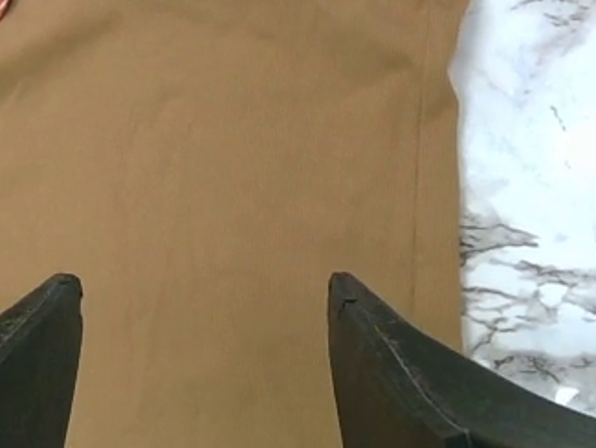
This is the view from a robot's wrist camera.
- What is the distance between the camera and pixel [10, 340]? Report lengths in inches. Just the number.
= 4.0
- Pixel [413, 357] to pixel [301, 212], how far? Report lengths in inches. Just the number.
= 8.6
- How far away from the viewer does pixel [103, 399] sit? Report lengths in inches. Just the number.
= 13.7
